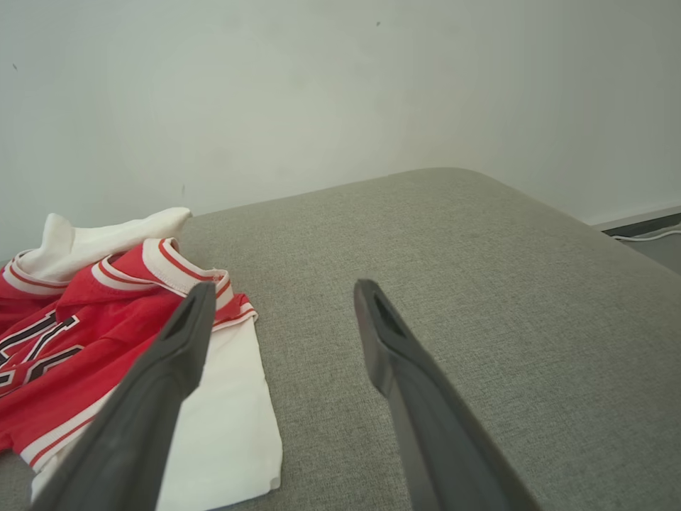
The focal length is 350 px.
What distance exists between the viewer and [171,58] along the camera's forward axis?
0.483 metres

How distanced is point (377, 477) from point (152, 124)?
22.24 inches

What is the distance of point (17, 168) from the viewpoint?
1.602ft

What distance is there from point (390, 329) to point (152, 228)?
23.7cm

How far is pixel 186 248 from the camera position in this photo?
1.160 feet

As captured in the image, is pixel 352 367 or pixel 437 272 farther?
pixel 437 272

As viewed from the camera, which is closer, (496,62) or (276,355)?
(276,355)

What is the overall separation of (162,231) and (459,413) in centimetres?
25.8

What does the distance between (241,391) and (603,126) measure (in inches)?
32.45

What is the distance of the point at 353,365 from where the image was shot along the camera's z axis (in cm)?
21.8

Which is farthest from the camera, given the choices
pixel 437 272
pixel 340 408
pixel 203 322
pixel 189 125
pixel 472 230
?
pixel 189 125

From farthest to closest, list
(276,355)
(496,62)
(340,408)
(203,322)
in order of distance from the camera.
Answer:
1. (496,62)
2. (276,355)
3. (340,408)
4. (203,322)

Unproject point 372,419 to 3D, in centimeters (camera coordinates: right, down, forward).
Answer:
(1.7, 8.9, 19.1)

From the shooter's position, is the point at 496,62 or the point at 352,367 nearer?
the point at 352,367

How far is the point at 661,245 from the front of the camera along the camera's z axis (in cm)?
84.6

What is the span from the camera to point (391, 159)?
64.1cm

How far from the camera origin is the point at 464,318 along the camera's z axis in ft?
0.806

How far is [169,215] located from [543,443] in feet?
0.924

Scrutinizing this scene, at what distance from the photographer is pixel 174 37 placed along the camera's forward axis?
472 mm

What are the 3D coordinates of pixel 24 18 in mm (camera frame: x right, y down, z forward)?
(-438, -333, 411)

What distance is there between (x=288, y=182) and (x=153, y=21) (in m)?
0.310

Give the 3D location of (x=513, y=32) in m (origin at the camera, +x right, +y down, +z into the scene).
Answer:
(0.281, -0.364, 0.589)

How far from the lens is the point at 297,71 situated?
53.6 cm
